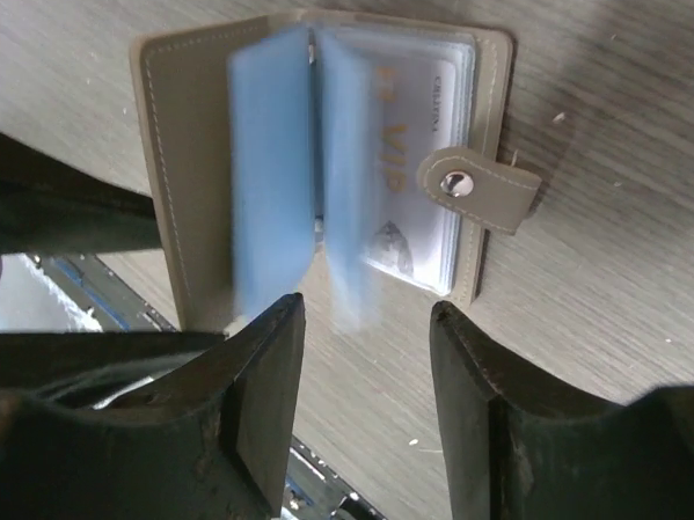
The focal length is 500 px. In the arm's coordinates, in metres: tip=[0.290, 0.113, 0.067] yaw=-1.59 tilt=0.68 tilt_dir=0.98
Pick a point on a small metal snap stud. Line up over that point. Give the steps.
Small metal snap stud: at (458, 181)
Spot straight below the gripper: (443, 241)
Error right in the picture ~ 0.014 m
Error up in the picture ~ 0.035 m
Picture right, in the arm's axes = (cos(yaw), sin(yaw)) = (cos(-1.59), sin(-1.59)) = (-0.019, -1.000)
Picture up, in the arm's axes = (-sin(yaw), cos(yaw)) = (1.000, -0.019)
Move = error right * picture right + error up * picture up = 0.014 * (-0.019, -1.000) + 0.035 * (1.000, -0.019) = (0.035, -0.015) m
Goal = tip + move = (0.290, 0.113) + (0.035, -0.015) = (0.325, 0.098) m
Length of the move = sqrt(0.035**2 + (-0.015)**2) = 0.038 m
Lined up before the move (within 0.02 m)? 0.038 >= 0.02, so no
